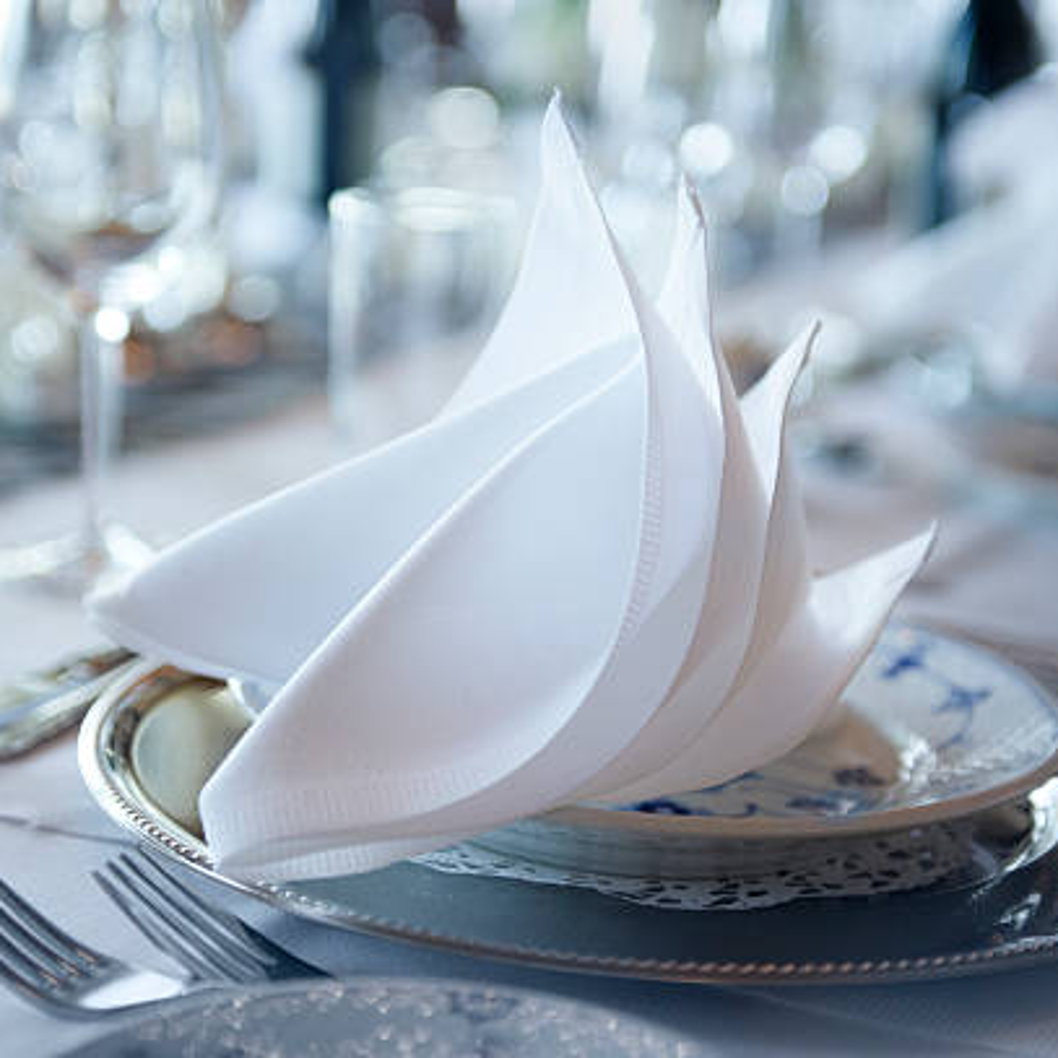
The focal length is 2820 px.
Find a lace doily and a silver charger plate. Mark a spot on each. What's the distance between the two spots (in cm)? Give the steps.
Lace doily: at (755, 887), depth: about 72.9 cm
Silver charger plate: at (890, 937), depth: about 70.5 cm
Gap in the image plane: about 3.3 cm
Depth gap = 72.9 - 70.5 = 2.4 cm
Total distance = sqrt(gap in the image plane^2 + depth gap^2) = sqrt(3.3^2 + 2.4^2) = 4.1 cm
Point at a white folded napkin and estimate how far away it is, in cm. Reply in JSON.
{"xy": [521, 580], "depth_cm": 72.8}
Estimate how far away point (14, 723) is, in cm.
85.0
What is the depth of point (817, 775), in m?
0.81
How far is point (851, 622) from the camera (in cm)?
80.2
